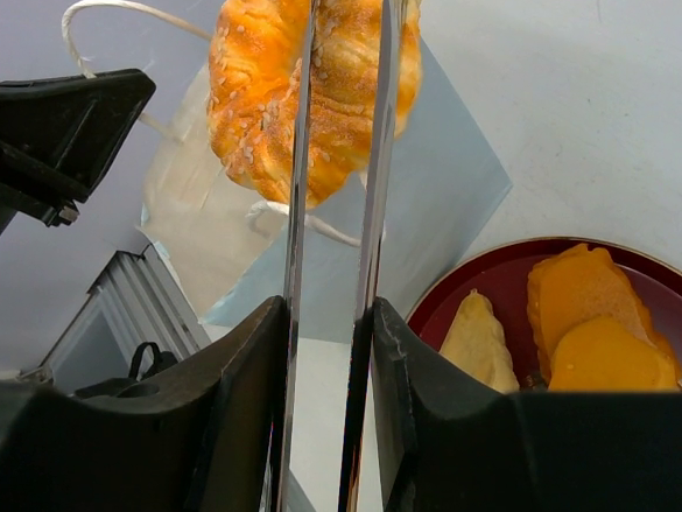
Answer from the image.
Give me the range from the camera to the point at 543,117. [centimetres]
46.1 centimetres

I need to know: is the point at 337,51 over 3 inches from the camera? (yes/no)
yes

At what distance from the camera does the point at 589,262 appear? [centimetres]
37.1 centimetres

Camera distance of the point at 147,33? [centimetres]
57.0 centimetres

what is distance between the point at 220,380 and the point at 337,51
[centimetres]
13.8 centimetres

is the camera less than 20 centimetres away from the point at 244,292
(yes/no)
no

